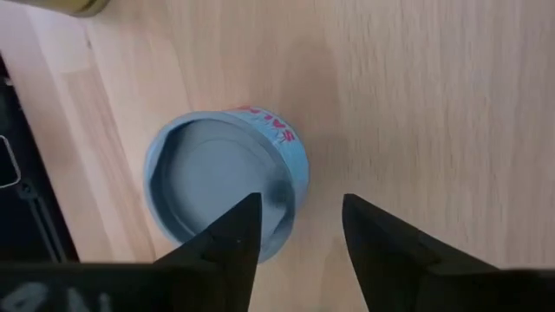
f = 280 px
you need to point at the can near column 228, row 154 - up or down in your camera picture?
up
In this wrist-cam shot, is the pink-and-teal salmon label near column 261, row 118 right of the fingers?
no
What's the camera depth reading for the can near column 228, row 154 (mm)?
112 mm
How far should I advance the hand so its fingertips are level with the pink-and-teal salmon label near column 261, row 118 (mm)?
15 mm
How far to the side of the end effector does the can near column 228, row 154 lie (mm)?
30 mm to the left
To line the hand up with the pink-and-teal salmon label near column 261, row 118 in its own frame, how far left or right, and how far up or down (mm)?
17 mm to the left, 30 mm up
